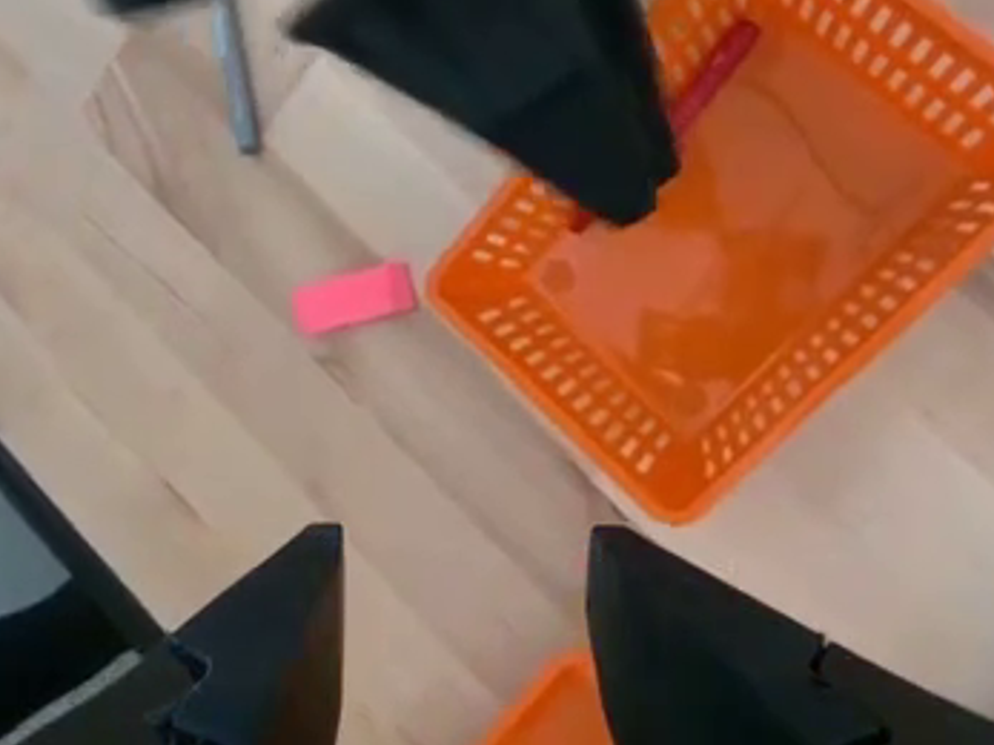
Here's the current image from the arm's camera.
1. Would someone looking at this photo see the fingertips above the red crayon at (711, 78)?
No.
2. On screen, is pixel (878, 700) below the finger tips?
Yes.
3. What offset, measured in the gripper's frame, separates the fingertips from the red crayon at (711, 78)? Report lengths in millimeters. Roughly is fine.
98 mm right, 49 mm up and 231 mm forward to reach the red crayon at (711, 78).
